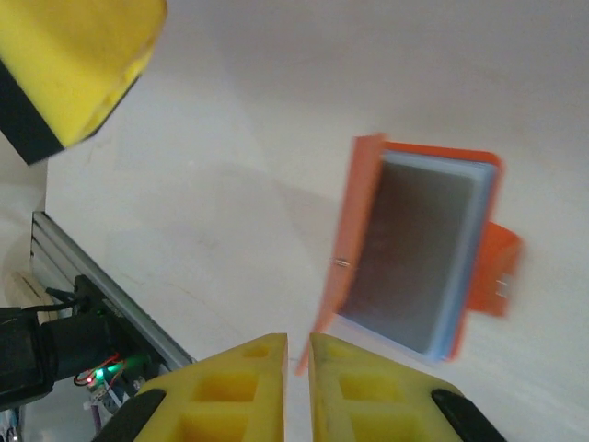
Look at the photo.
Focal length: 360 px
Guess how far the spot at (156, 400) is from the lens.

~0.061m

How far does the spot at (512, 349) lie from the point of view of this shot?

~0.158m

Has the spot at (160, 27) got more than 0.05m of space between it and the camera? True or false?

true

Estimate depth: the spot at (212, 175).

~0.287m

